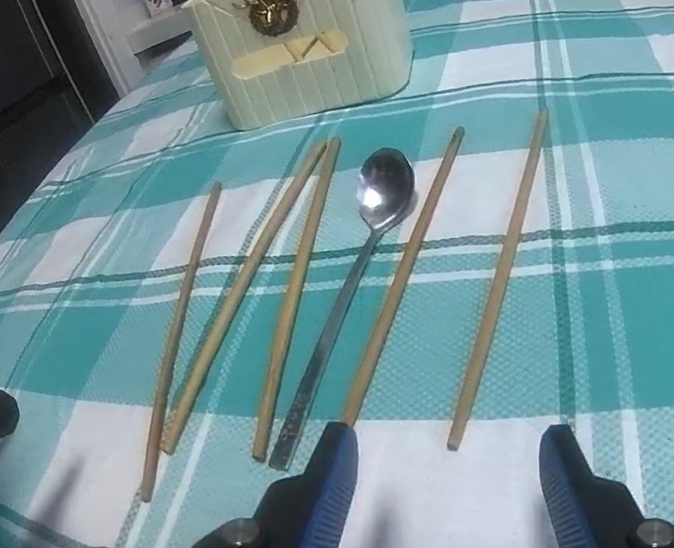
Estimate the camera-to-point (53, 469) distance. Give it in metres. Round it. Looking through the camera, point (53, 469) is about 0.22 metres away.
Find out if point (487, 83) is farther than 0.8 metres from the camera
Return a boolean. False
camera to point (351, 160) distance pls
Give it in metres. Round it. From the viewpoint of this photo, point (351, 160) is 0.33 metres away.
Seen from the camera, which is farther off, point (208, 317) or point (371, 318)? Comparing point (208, 317) with point (371, 318), the object at greater depth is point (208, 317).
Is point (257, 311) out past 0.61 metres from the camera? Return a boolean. False
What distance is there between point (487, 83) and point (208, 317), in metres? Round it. The distance from point (487, 83) to point (208, 317) is 0.26 metres.
